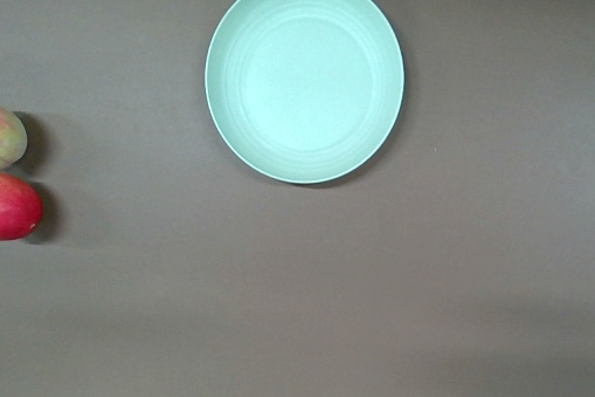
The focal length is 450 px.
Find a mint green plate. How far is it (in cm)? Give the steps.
Pixel: (304, 74)
Edge pixels: (206, 82), (403, 82)
Size in pixels = 403 − 206 = 197 px
Real size ≈ 22.7 cm
Depth = focal length × real size ÷ size in pixels = 450 × 22.7 ÷ 197 = 51.9 cm
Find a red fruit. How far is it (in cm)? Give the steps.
Pixel: (11, 209)
Edge pixels: (11, 175), (11, 239)
Size in pixels = 239 − 175 = 64 px
Real size ≈ 7.6 cm
Depth = focal length × real size ÷ size in pixels = 450 × 7.6 ÷ 64 = 53.4 cm
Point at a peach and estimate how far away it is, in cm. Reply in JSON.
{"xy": [4, 139], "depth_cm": 51.0}
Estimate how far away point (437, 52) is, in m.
0.515
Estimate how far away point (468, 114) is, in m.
0.524
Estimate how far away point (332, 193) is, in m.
0.550
